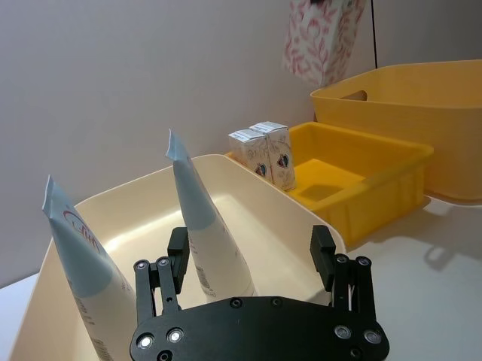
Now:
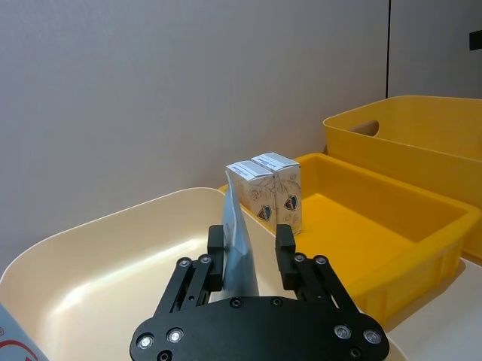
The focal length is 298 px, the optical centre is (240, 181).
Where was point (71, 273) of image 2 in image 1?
[107, 228]
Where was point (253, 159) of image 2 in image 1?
[250, 128]
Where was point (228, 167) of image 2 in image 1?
[230, 135]
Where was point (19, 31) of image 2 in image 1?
[60, 36]
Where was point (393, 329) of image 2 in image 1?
[361, 245]
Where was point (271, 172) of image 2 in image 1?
[263, 135]
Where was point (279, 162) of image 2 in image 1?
[271, 127]
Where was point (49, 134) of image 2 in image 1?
[85, 115]
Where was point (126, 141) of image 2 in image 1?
[144, 118]
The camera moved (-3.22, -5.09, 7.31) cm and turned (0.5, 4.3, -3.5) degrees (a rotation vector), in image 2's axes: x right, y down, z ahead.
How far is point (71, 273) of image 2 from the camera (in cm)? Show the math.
In image 1: (107, 228)
Lens distortion: small
With the camera's turn undone = (107, 228) rotated by (-0.5, -4.3, 3.5) degrees = (76, 223)
Shift in y = 223 - 273 = -50 px
Pixels from centre = 223 - 181 = 42 px
Depth = (focal length * move down - pixels from centre * move ahead) / shift = (298 * (-5.09) - 42 * 7.31) / (-50) = (-1516.82 - 307.02) / (-50) = -1823.84 / (-50) = 36.5 cm
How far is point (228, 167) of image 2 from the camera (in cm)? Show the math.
In image 1: (230, 135)
Lens distortion: small
With the camera's turn undone = (230, 135) rotated by (-0.5, -4.3, 3.5) degrees = (210, 136)
Shift in y = 136 - 167 = -31 px
Pixels from centre = 136 - 181 = -45 px
Depth = (focal length * move down - pixels from centre * move ahead) / shift = (298 * (-5.09) - (-45) * 7.31) / (-31) = (-1516.82 - (-328.95)) / (-31) = -1187.87 / (-31) = 38.3 cm
